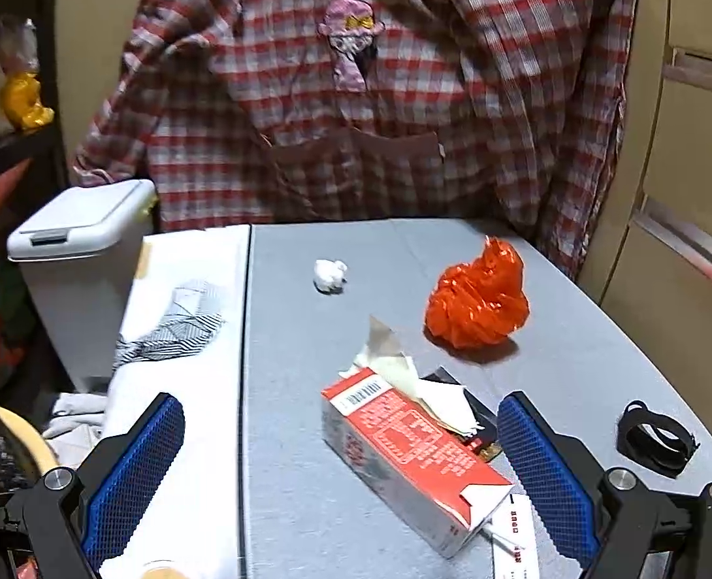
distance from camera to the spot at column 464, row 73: 441 mm
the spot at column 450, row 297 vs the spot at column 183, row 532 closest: the spot at column 183, row 532
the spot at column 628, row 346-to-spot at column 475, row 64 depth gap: 74 mm
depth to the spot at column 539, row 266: 491 mm
